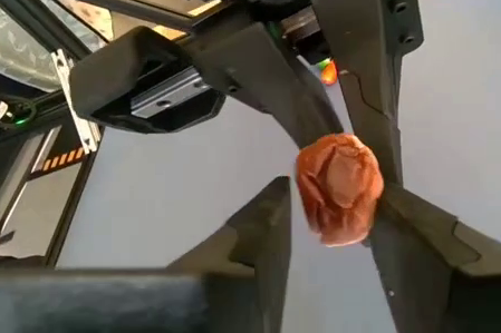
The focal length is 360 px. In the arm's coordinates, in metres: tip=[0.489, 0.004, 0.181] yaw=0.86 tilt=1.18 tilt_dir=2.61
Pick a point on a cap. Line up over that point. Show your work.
Cap: pixel (339, 187)
Spot straight below the gripper: (325, 193)
Offset right in the image ≈ 0.008 m
Offset up in the image ≈ -0.009 m
Image right, in the arm's axes = (cos(yaw), sin(yaw)) = (cos(0.86), sin(0.86)) = (0.652, 0.758)
Image up, in the arm's axes = (-sin(yaw), cos(yaw)) = (-0.758, 0.652)
Move = offset right × image right + offset up × image up = 0.008 × (0.652, 0.758) + (-0.009) × (-0.758, 0.652) = (0.012, 0.000) m
Target = tip + move = (0.489, 0.004) + (0.012, 0.000) = (0.501, 0.004) m
Distance to move = √(0.012² + 0.000²) = 0.012 m
Lined up to begin with (within 0.02 m)? 0.012 < 0.02, so yes
